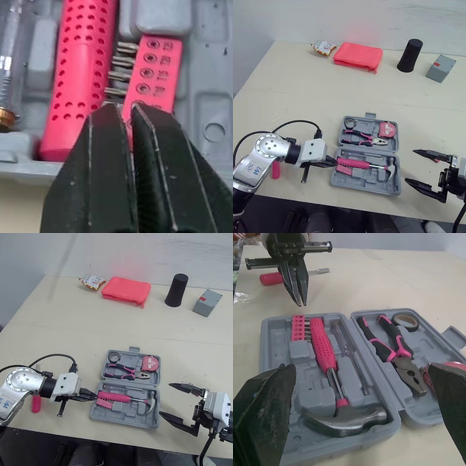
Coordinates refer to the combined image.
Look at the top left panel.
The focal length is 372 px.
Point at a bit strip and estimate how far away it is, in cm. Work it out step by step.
Pixel: (151, 83)
Edges: (129, 87), (175, 96)
Size in pixels = √((175 − 129)² + (96 − 87)²) = 47 px
True size ≈ 1.7 cm
Distance from the camera = focal length × true size ÷ size in pixels = 372 × 1.7 ÷ 47 = 13.5 cm
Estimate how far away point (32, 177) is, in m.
0.12
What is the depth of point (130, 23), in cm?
14.5
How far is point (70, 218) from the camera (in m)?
0.06
